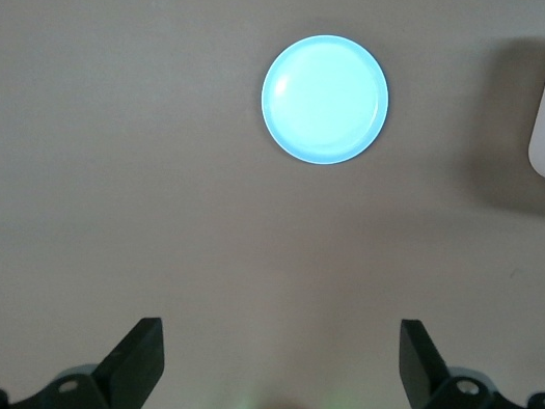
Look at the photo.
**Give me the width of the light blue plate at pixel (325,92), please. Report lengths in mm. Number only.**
185

